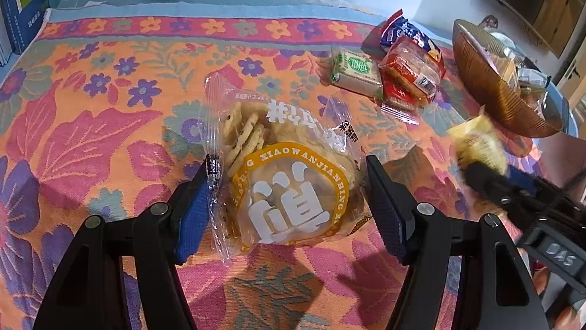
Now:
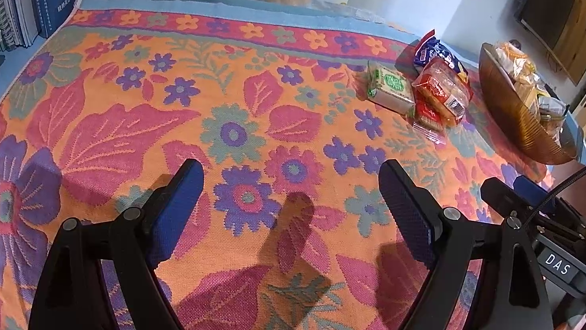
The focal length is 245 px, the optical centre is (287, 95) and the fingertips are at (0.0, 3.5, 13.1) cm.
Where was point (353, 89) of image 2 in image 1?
[316, 75]
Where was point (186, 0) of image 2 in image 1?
[149, 3]
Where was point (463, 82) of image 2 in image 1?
[434, 60]
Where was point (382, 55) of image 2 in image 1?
[347, 39]
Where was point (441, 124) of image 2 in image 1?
[412, 104]
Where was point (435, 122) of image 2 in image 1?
[406, 102]
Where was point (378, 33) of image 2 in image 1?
[342, 17]
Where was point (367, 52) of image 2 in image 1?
[331, 37]
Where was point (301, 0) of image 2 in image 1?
out of view
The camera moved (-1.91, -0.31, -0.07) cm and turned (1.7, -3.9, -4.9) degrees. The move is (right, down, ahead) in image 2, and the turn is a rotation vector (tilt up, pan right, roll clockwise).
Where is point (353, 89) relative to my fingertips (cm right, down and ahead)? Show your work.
Same point in image 1: (316, 75)
Lens distortion: small
With the camera's turn undone = (316, 75) rotated by (-1.7, 3.9, 4.9) degrees = (334, 85)
Disparity in x = 334 - 353 = -19 px
Pixels from centre = 334 - 287 = 47 px
Depth = (focal length · move right - pixels from centre · move ahead) / disparity = (245 · (-1.91) - 47 · (-0.07)) / (-19) = (-467.95 - (-3.29)) / (-19) = -464.66 / (-19) = 24.5 cm
Right of the camera = (x - centre x) · depth / focal length = (353 - 287) · 24.5 / 245 = 6.6 cm
Down from the camera = (y - centre y) · depth / focal length = (89 - 95) · 24.5 / 245 = -0.6 cm
From the fingertips = (right, down, depth) - fingertips = (6.6, -0.6, 24.5) - (0.0, 3.5, 13.1) = (6.6, -4.1, 11.4) cm
Between the fingers? no
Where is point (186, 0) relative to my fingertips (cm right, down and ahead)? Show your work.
Same point in image 1: (149, 3)
Lens distortion: too large to triangulate
Estimated depth ≈ 27.4 cm
Right of the camera ≈ -12.7 cm
Down from the camera ≈ -12.0 cm
From the fingertips = (right, down, depth) - fingertips = (-12.7, -12.0, 27.4) - (0.0, 3.5, 13.1) = (-12.7, -15.5, 14.3) cm
Between the fingers? no
